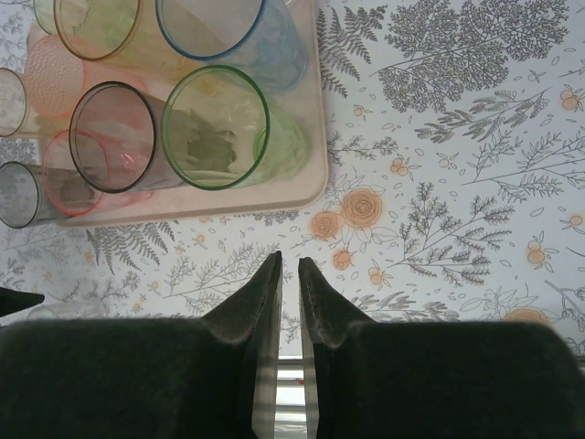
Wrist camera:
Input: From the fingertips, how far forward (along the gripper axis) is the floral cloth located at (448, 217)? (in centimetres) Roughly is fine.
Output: Close to 13 cm.
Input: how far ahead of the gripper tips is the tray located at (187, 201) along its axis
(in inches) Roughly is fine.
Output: Roughly 8 in.
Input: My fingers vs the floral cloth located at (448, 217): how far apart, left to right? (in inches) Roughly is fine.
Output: Around 6 in to the right.
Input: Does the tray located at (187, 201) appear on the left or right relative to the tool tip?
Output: I'd say left.
